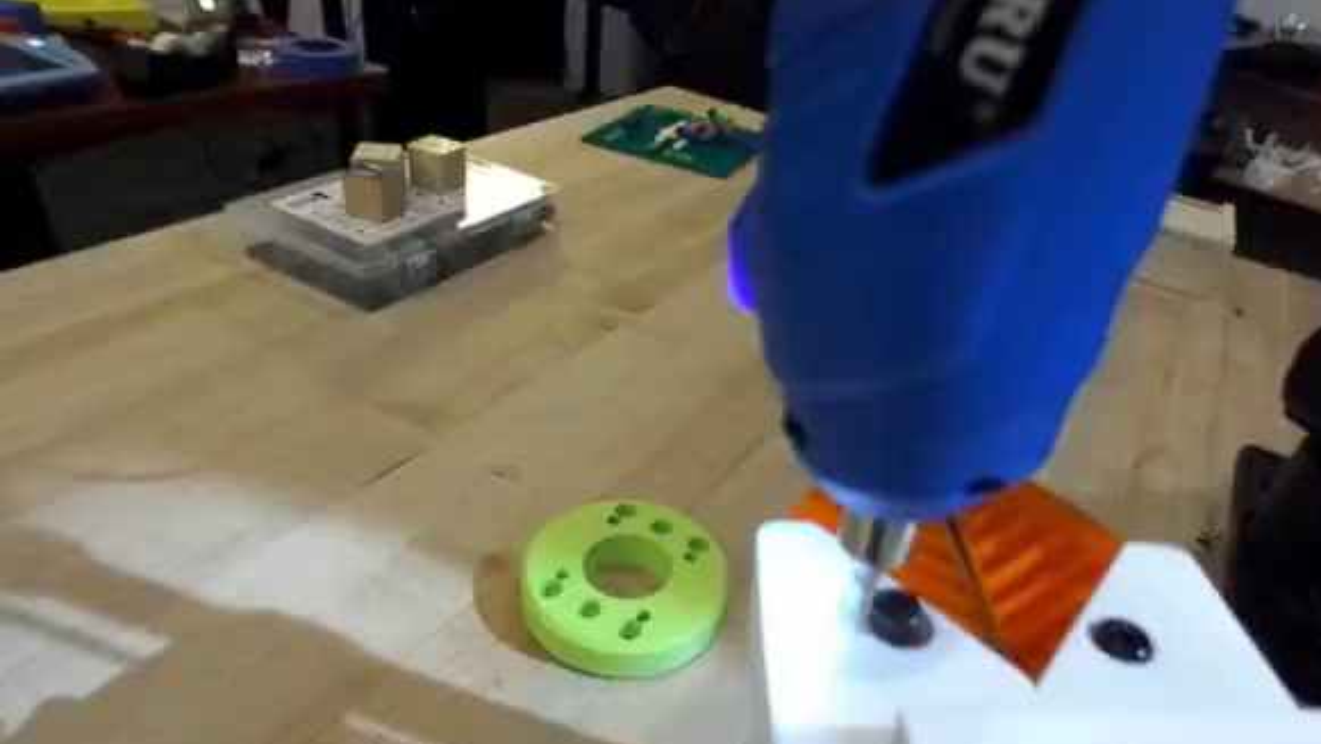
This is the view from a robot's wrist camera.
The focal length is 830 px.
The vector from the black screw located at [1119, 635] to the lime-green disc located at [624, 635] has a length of 261 millimeters.
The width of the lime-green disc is 85 millimeters.
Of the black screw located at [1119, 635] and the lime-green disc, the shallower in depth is the black screw.
